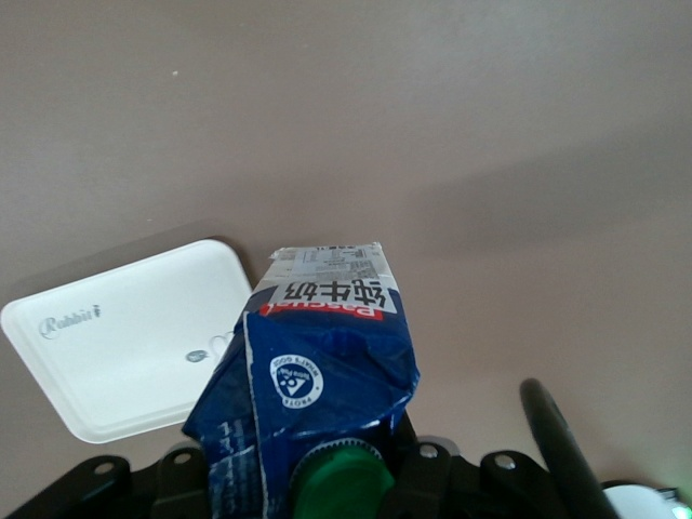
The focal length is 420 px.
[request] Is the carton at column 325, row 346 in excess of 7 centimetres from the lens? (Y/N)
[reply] Y.
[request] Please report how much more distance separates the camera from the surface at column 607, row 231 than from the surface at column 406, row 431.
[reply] 34.8 centimetres.
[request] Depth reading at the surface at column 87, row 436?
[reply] 55.6 centimetres.
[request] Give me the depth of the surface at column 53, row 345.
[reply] 51.6 centimetres.
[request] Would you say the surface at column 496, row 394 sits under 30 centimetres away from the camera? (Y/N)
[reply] N.
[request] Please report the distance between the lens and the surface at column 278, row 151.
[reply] 44.6 centimetres.
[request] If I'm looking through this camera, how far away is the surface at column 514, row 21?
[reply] 40.5 centimetres.
